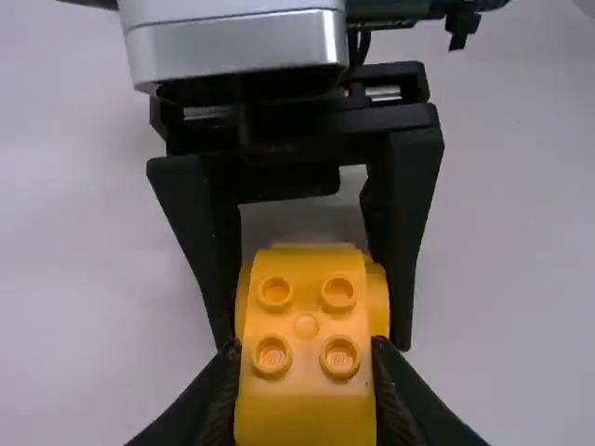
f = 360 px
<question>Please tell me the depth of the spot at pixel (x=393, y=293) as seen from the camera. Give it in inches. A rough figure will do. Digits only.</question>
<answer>5</answer>
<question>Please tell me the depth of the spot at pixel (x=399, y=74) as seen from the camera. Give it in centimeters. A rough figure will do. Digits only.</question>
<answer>13</answer>
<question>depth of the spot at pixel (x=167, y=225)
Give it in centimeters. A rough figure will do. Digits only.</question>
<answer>19</answer>
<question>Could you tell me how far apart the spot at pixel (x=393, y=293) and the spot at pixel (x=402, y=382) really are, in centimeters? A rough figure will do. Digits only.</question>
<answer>6</answer>
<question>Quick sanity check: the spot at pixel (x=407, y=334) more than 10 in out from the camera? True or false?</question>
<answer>False.</answer>
